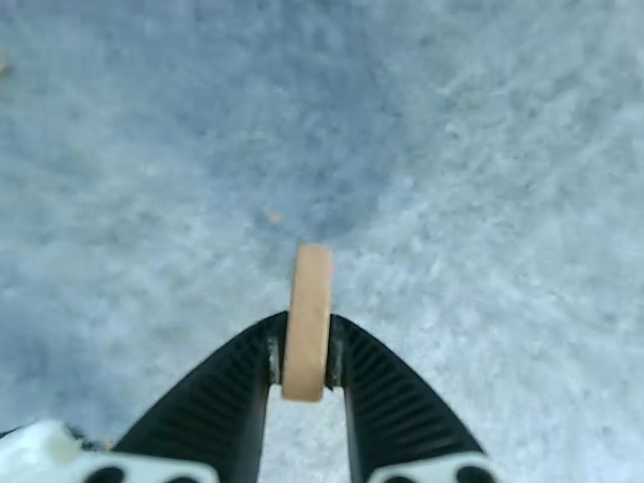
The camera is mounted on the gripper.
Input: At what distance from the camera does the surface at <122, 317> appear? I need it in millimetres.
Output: 158
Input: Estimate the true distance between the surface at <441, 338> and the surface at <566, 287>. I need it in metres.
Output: 0.040
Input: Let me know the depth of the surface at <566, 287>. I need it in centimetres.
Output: 12.8
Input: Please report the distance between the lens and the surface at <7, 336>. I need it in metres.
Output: 0.171
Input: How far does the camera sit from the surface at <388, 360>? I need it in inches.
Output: 4.1
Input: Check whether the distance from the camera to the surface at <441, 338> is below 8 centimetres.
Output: No.
